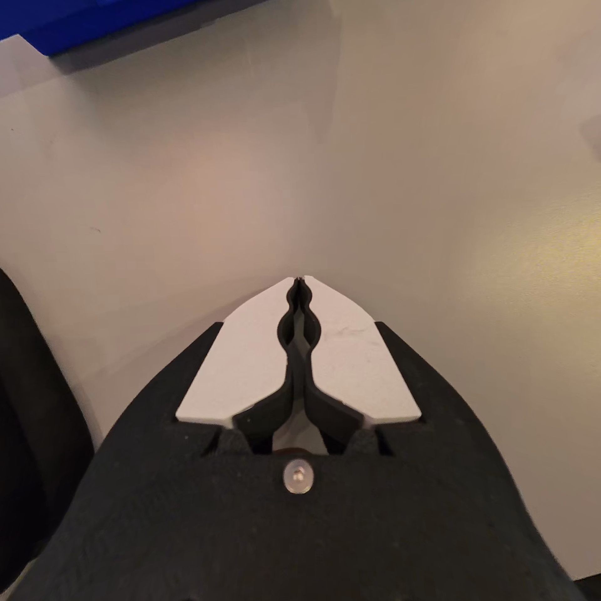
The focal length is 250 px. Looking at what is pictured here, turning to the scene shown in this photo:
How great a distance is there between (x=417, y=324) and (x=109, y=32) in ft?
0.84

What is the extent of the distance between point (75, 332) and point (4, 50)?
18.7cm

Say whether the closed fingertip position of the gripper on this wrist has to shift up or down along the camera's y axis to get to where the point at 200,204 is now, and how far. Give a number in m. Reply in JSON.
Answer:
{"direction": "up", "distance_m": 0.047}

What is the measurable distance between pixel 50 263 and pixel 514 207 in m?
0.27

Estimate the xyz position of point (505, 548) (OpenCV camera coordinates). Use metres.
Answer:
(0.033, 0.040, 0.041)

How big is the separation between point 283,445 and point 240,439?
9.5cm

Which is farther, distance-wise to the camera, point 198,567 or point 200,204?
point 200,204

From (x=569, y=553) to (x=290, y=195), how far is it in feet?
0.80

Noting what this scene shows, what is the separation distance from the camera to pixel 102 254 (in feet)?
0.49

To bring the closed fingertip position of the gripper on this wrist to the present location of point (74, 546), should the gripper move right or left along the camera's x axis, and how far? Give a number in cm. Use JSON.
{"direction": "left", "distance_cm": 3.9}

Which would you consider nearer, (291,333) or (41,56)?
(291,333)

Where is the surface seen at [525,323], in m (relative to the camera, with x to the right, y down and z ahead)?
(0.124, 0.013, 0.139)

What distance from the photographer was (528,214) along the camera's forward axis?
0.14 m

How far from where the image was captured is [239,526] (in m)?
0.04

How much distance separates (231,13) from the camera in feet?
0.52

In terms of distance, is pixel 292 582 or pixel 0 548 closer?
pixel 292 582

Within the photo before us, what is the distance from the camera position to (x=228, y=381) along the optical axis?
0.07m

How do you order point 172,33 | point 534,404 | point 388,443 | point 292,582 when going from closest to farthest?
point 292,582, point 388,443, point 534,404, point 172,33

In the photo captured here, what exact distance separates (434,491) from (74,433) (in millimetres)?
179

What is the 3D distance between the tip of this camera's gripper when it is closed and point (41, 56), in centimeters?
21.9

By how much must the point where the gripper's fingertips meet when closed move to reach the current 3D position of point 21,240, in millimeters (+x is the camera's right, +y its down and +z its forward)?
(-169, -26, 10)

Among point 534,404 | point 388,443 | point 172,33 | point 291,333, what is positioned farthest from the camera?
point 172,33

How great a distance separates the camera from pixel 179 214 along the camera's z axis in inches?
5.94

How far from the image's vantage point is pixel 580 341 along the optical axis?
0.14 meters

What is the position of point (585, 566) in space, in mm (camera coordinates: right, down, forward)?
(147, 137, 130)

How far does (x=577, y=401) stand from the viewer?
13.6 cm

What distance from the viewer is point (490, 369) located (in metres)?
0.14
